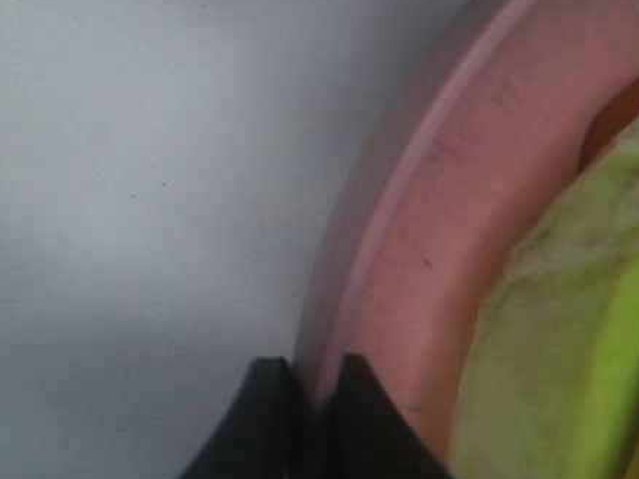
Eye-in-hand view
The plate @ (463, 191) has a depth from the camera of 4.9 inches.
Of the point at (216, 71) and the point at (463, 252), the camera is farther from the point at (216, 71).
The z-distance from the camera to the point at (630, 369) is 4.8 inches.
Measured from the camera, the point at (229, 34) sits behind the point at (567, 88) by 3.3 inches.
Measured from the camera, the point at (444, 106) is 3.8 inches away.
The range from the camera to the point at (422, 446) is 3.5 inches.
